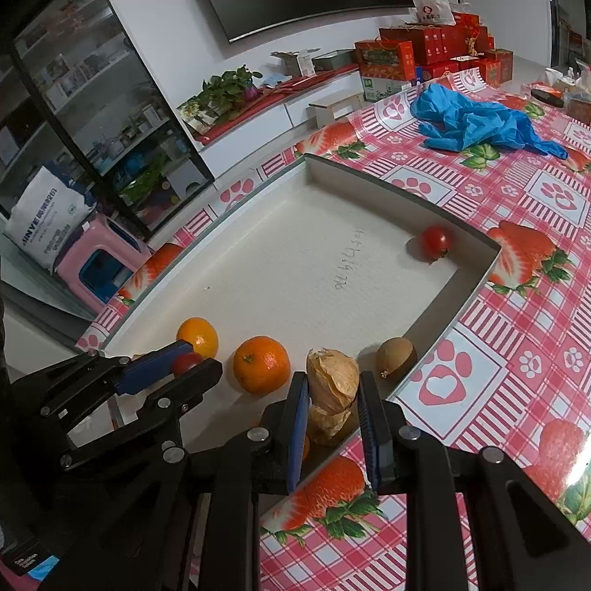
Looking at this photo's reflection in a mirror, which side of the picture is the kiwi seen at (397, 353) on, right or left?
left
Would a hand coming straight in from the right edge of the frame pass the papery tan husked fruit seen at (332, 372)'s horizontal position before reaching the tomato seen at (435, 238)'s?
no
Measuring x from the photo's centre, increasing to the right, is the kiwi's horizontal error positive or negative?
positive
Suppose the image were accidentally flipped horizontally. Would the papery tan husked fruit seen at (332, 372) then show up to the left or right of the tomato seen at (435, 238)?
right
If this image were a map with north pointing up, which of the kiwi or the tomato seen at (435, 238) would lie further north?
the tomato
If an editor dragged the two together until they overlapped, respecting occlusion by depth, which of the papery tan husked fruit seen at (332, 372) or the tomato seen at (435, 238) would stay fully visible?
the papery tan husked fruit
